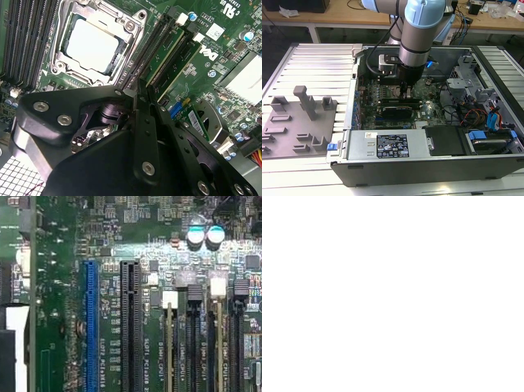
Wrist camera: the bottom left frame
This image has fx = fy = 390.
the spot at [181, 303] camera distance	18.0 centimetres.
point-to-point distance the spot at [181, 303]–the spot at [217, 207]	4.8 centimetres.
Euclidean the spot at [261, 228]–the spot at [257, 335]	5.1 centimetres.
